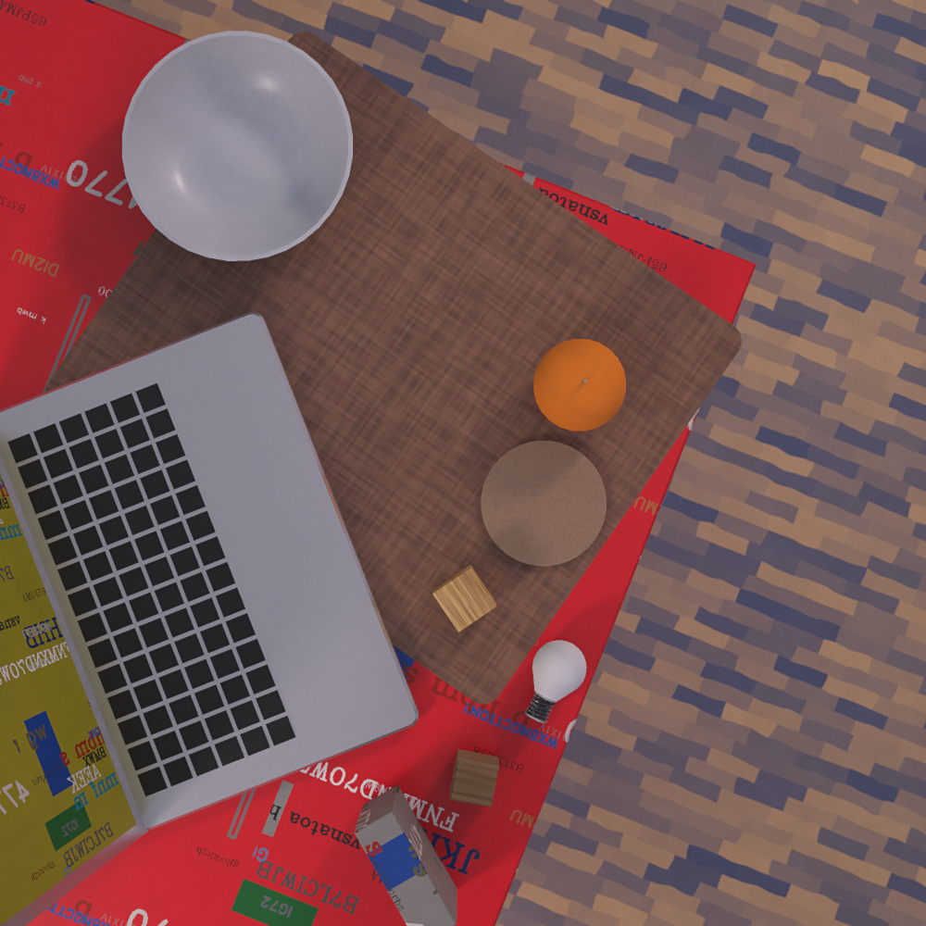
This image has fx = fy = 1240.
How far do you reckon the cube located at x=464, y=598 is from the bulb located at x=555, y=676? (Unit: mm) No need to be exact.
Around 80 millimetres.
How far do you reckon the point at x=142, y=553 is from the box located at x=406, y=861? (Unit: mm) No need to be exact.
Around 275 millimetres.
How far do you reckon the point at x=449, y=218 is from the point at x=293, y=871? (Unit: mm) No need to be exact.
Around 471 millimetres.
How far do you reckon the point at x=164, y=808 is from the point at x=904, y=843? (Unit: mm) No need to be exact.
Around 1227 millimetres.
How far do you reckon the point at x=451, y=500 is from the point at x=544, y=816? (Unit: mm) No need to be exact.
Around 978 millimetres.
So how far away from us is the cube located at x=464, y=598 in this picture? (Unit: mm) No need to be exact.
Around 837 millimetres.
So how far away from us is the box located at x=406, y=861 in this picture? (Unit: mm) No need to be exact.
Around 795 millimetres.
